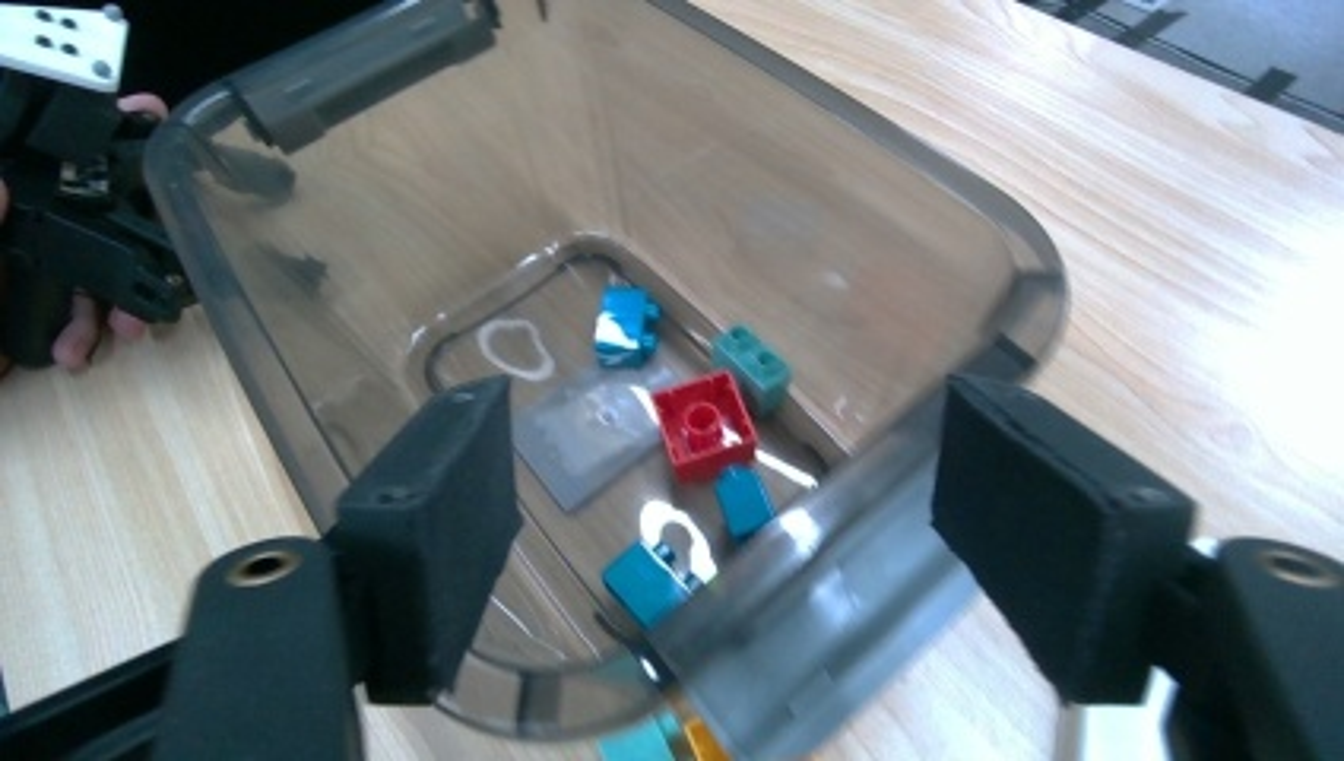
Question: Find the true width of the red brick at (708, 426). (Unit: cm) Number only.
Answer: 3.4

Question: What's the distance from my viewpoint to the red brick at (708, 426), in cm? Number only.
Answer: 26.4

